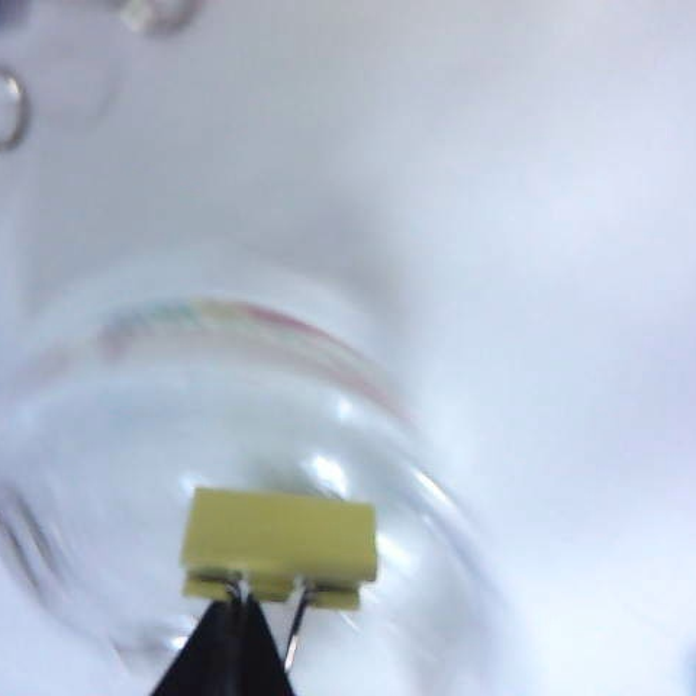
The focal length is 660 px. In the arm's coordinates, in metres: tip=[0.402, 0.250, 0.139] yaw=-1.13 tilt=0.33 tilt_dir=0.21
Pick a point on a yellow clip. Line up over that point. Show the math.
Yellow clip: at (267, 540)
Going straight down, the gripper lands at: (248, 452)
Error right in the picture ≈ 0.003 m
Error up in the picture ≈ 0.009 m (measured in the arm's xy plane; from this camera angle, the point appears below the landing spot)
Picture right, in the arm's axes = (cos(yaw), sin(yaw)) = (cos(-1.13), sin(-1.13)) = (0.427, -0.904)
Picture up, in the arm's axes = (-sin(yaw), cos(yaw)) = (0.904, 0.427)
Move = error right × picture right + error up × picture up = 0.003 × (0.427, -0.904) + 0.009 × (0.904, 0.427) = (0.009, 0.001) m
Target = tip + move = (0.402, 0.250) + (0.009, 0.001) = (0.411, 0.251) m
Length of the move = √(0.009² + 0.001²) = 0.009 m
Lined up before moving (within 0.02 m)? 0.009 < 0.02, so yes
